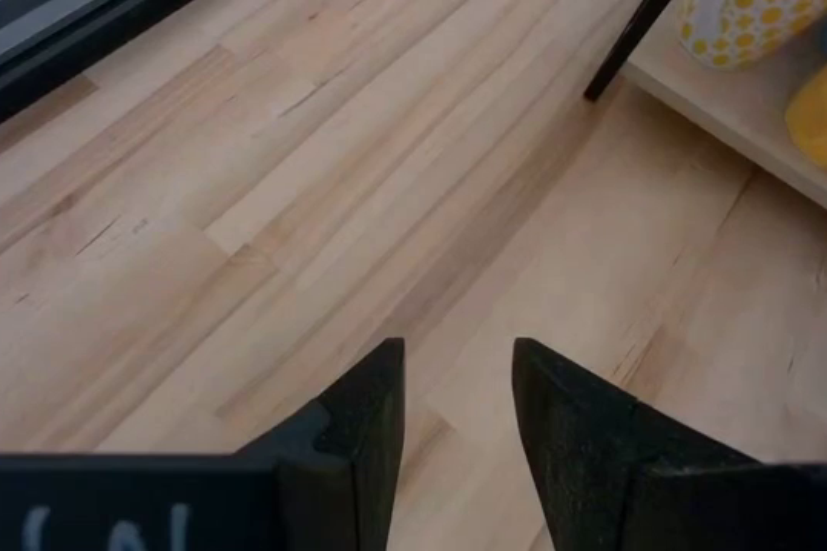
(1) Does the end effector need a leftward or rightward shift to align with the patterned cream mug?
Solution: right
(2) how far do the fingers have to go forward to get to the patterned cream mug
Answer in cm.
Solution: 25.2
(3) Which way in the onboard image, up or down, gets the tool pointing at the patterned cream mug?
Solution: up
